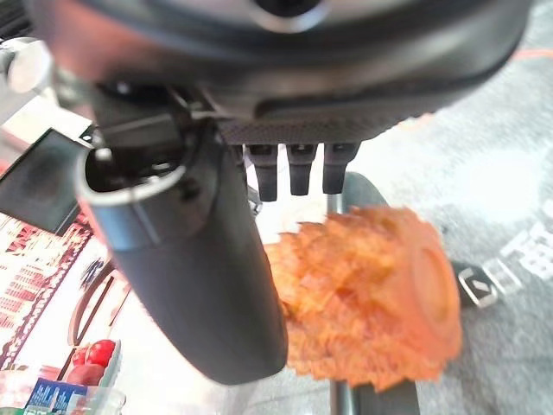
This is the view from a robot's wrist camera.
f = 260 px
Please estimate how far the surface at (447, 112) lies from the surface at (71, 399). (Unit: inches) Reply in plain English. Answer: Straight-line distance, the surface at (447, 112) to the surface at (71, 399): 34 inches.
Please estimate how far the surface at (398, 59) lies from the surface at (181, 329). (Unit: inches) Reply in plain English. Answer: Straight-line distance, the surface at (398, 59) to the surface at (181, 329): 3 inches.
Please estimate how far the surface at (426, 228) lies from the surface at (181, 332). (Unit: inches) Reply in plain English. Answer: Straight-line distance, the surface at (426, 228) to the surface at (181, 332): 5 inches.
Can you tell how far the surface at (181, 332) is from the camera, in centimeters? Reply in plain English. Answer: Measured from the camera, the surface at (181, 332) is 6 centimeters away.
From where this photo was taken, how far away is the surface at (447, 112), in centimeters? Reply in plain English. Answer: The range from the camera to the surface at (447, 112) is 59 centimeters.
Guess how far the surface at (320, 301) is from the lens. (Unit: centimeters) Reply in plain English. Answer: The distance between the lens and the surface at (320, 301) is 11 centimeters.
